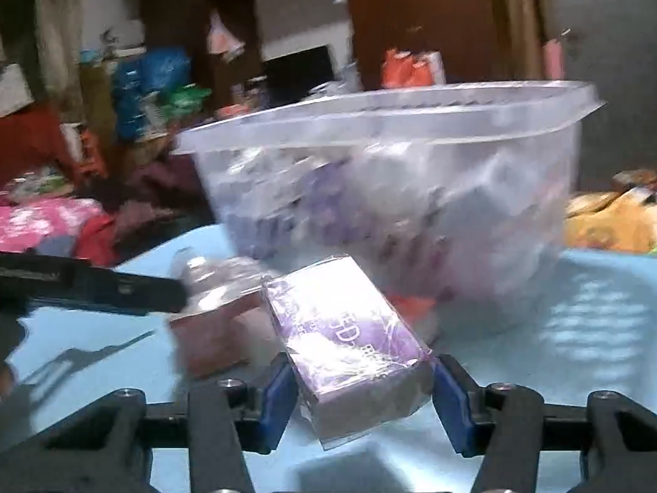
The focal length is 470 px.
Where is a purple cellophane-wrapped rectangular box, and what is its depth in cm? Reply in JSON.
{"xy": [362, 367], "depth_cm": 12.3}
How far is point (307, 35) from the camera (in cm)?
307.7
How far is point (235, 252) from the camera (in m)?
0.369
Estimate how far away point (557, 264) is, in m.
0.321
